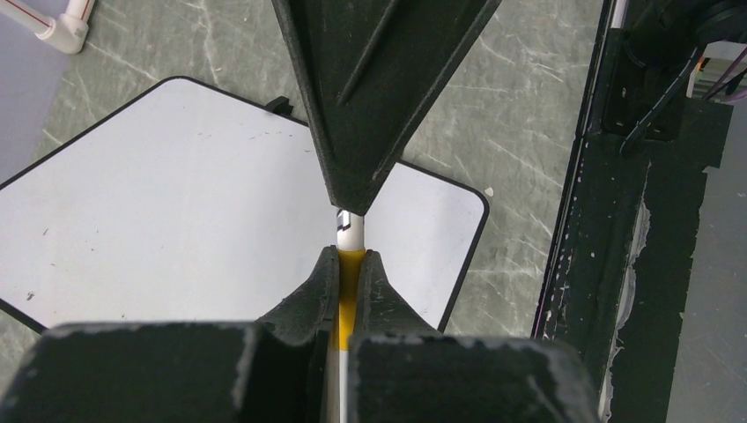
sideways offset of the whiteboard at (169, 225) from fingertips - left by 0.177 metres
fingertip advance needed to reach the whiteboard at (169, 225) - 0.123 metres
